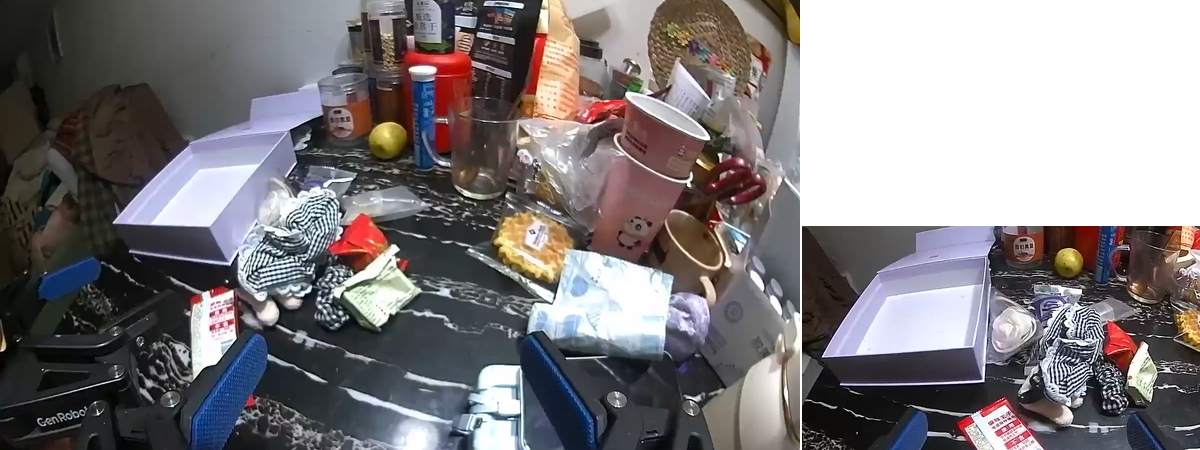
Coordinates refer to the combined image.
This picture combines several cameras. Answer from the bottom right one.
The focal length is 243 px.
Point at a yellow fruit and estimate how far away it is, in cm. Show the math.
Location: (1069, 262)
Edges: (1053, 263), (1083, 263)
Apparent size = 1083 - 1053 = 30 px
Actual size ≈ 5.5 cm
Distance from the camera = focal length × actual size / apparent size = 243 × 5.5 / 30 = 44.5 cm
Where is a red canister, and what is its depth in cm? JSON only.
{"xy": [1093, 231], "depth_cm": 40.2}
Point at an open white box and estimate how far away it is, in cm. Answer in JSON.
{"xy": [914, 326], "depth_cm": 35.9}
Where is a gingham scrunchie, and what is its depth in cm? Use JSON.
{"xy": [1109, 386], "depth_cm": 24.0}
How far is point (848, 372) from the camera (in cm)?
26.0
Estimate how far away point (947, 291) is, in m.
0.425
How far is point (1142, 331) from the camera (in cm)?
33.6
